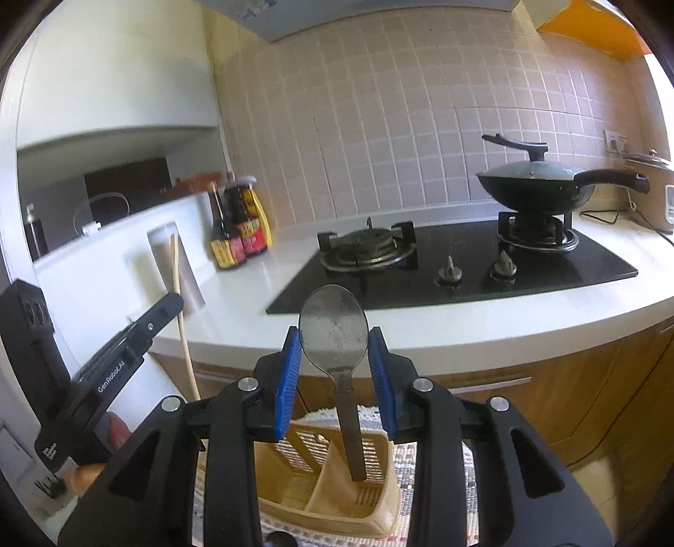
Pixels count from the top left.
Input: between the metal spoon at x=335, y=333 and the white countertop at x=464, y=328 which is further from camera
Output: white countertop
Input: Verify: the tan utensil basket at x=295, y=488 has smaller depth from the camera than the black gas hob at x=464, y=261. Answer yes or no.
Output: Yes.
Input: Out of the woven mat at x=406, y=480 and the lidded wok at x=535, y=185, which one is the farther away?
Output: lidded wok
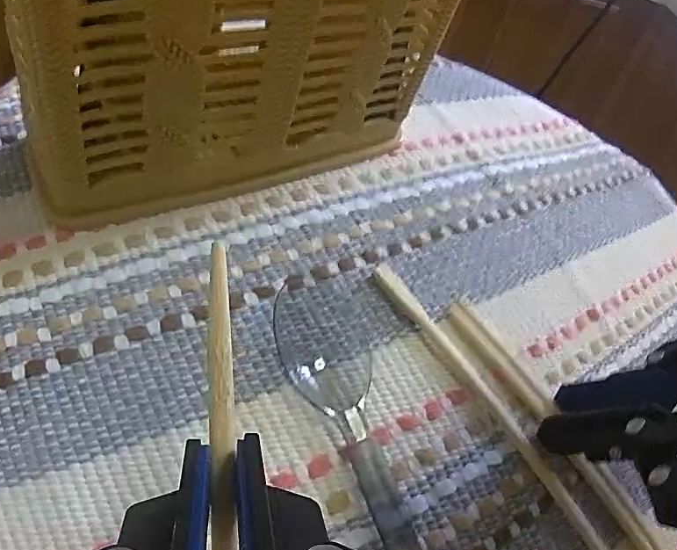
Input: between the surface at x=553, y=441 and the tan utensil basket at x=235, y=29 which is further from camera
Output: surface at x=553, y=441
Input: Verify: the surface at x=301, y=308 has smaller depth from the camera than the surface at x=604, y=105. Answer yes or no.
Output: Yes.
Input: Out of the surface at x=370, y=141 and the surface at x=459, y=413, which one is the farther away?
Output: surface at x=370, y=141
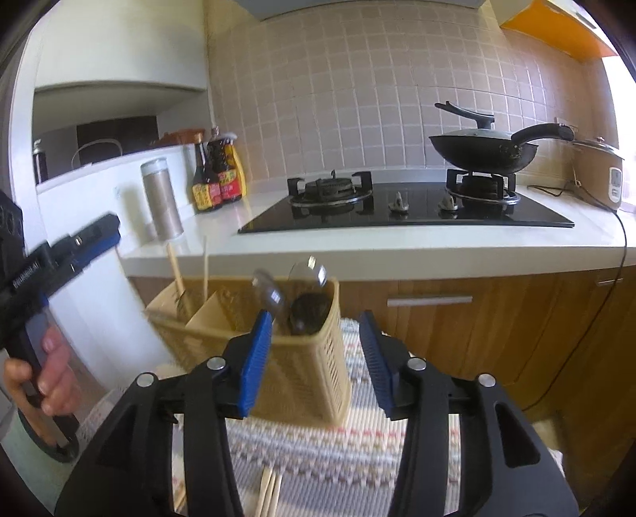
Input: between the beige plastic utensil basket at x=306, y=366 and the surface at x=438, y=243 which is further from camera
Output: surface at x=438, y=243
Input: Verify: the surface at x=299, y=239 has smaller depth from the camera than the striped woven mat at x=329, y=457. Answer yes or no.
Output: No.
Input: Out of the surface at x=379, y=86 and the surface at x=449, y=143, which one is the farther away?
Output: surface at x=379, y=86
